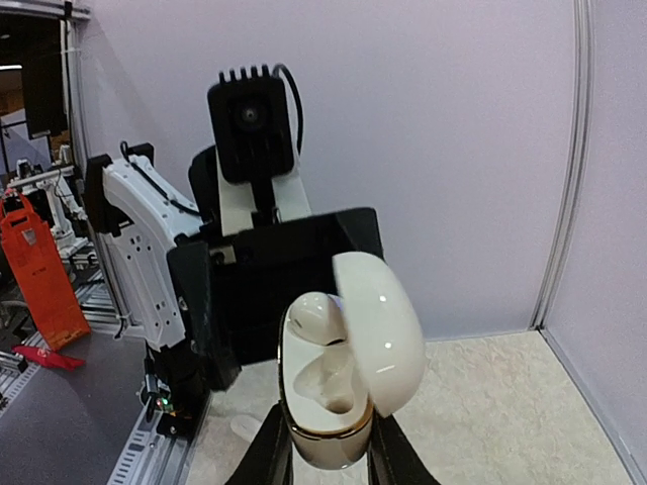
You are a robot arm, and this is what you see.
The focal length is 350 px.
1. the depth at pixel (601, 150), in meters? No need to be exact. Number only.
0.50
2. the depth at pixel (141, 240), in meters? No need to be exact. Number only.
0.44
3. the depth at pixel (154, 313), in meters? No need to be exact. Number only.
0.46
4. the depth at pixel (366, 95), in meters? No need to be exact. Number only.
0.56
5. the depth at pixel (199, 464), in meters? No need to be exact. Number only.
0.43
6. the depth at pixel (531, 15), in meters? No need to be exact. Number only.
0.47
